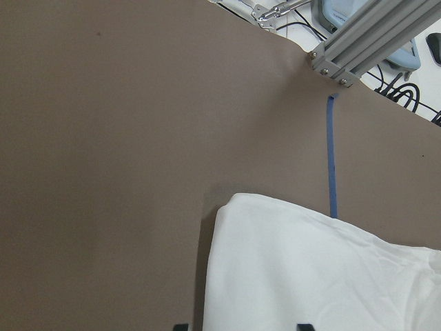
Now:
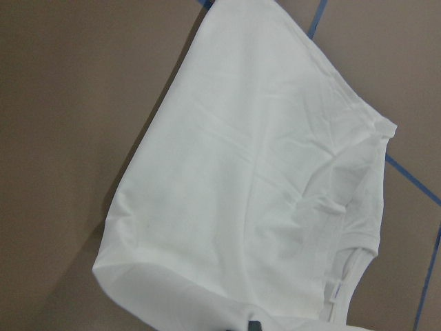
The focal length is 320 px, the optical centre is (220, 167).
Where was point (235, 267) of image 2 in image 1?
out of view
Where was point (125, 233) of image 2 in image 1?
out of view
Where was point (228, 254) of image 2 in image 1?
out of view
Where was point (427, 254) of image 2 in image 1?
out of view
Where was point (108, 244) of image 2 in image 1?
out of view
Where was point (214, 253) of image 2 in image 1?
out of view
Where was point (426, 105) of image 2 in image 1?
out of view
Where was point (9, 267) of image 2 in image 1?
out of view
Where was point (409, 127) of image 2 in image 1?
out of view
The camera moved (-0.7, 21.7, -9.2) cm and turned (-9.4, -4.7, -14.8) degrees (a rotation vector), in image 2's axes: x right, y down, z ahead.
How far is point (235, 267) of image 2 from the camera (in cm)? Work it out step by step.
In image 1: out of view, so can't triangulate
Depth ≈ 33.3 cm
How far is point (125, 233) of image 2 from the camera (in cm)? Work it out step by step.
In image 1: out of view, so can't triangulate
Depth ≈ 27.3 cm
